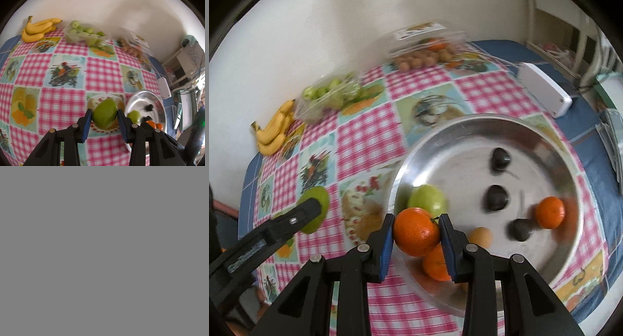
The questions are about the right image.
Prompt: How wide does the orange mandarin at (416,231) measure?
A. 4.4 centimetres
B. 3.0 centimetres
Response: B

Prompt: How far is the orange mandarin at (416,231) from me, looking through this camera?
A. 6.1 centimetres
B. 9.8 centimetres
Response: B

